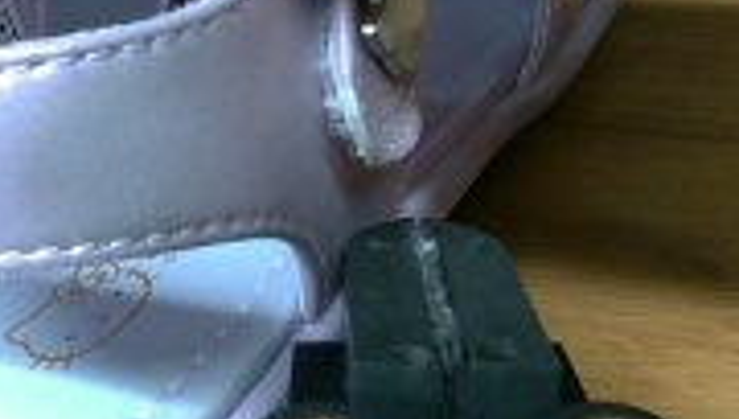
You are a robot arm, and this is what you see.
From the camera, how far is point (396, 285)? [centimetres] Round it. ~9 cm
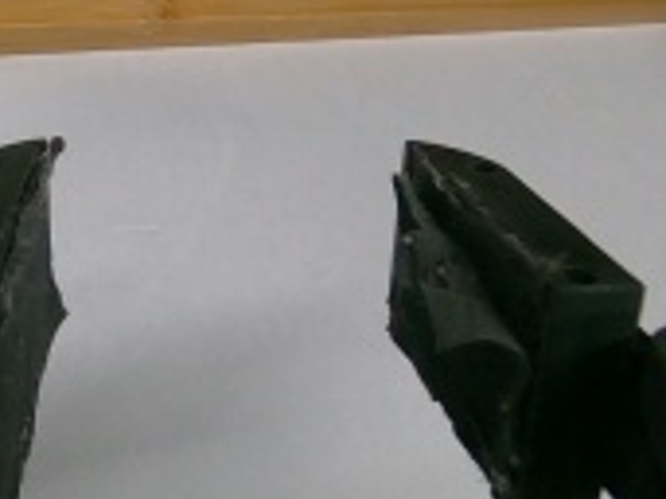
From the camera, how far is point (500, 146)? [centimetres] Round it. ~26 cm
